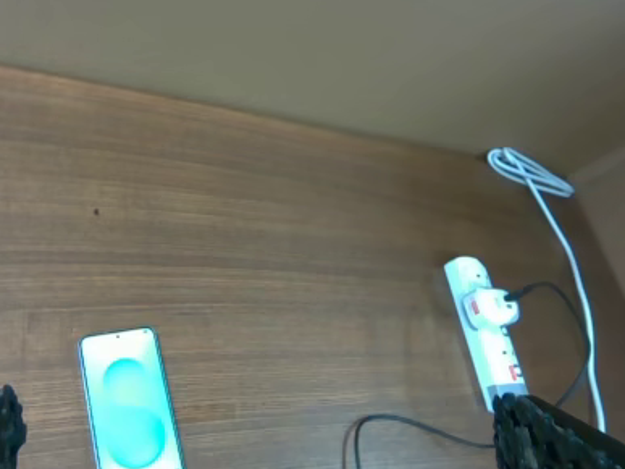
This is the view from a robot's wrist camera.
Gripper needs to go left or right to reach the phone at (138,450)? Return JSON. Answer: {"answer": "left"}
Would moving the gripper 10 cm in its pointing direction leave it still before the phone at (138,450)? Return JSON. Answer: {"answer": true}
